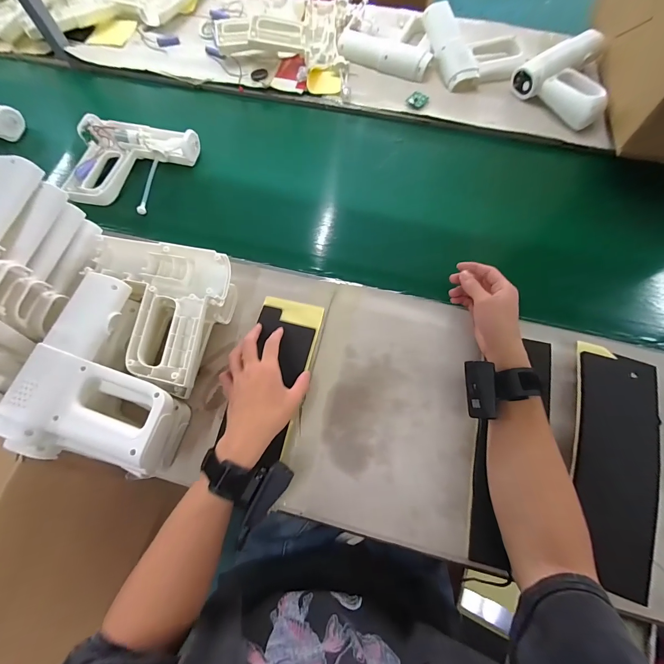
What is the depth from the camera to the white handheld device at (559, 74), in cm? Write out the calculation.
Edges: (577, 34), (577, 131)
Physical size across the line of sight ≈ 19.7 cm
Size in the image = 131 - 34 = 97 px
Focal length ≈ 310 px
Distance = focal length × physical size / size in the image = 310 × 19.7 / 97 = 63.0 cm
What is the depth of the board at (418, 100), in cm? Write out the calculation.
Edges: (410, 107), (424, 93)
Physical size across the line of sight ≈ 4.2 cm
Size in the image = √((424 - 410)² + (107 - 93)²) = 20 px
Distance = focal length × physical size / size in the image = 310 × 4.2 / 20 = 65.1 cm
